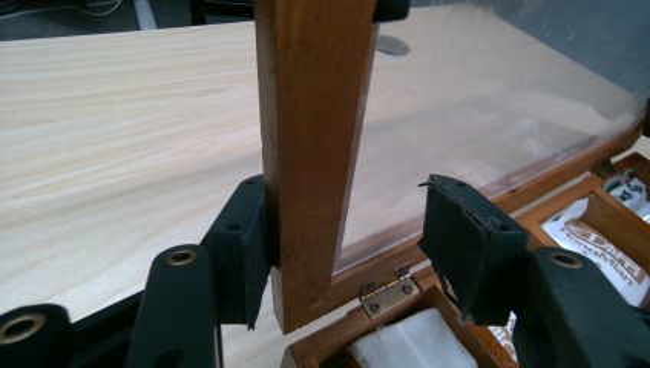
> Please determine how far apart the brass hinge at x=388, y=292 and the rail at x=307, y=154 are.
Around 8.1 cm.
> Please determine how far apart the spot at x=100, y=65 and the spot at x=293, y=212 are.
Around 28.5 cm.
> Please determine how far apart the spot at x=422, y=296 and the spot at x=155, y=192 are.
Around 16.0 cm.
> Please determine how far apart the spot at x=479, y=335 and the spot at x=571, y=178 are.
Around 12.4 cm.
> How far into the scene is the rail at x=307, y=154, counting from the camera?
Roughly 6.7 cm.
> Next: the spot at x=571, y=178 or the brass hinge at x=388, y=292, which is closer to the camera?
The brass hinge at x=388, y=292 is closer to the camera.
